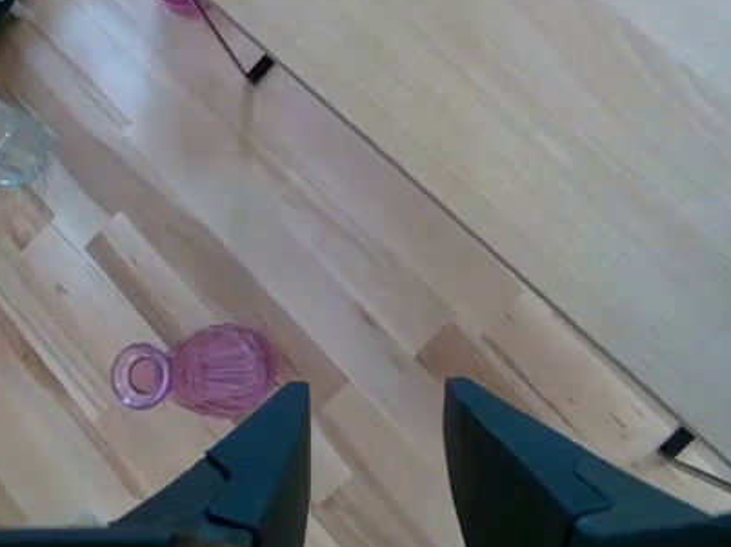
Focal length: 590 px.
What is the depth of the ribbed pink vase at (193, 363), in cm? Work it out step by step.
True size ≈ 4.8 cm
Edges: (193, 335), (193, 411)
Size in the image = 411 − 335 = 76 px
Distance from the camera = focal length × true size / size in the image = 590 × 4.8 / 76 = 37.3 cm
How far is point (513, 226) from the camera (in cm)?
27.5
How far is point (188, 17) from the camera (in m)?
0.48
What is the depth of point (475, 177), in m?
0.28
